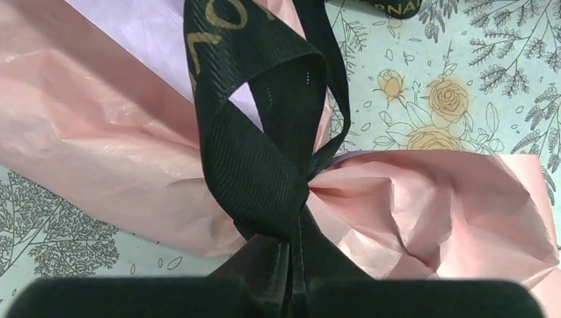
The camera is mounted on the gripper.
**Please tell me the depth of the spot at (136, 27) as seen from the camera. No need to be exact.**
From where the picture was taken, the spot at (136, 27) is about 15 centimetres away.

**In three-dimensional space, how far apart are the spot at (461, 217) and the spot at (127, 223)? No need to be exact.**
The direct distance between the spot at (461, 217) and the spot at (127, 223) works out to 15 centimetres.

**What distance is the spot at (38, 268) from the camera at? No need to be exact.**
The spot at (38, 268) has a depth from the camera of 22 centimetres.

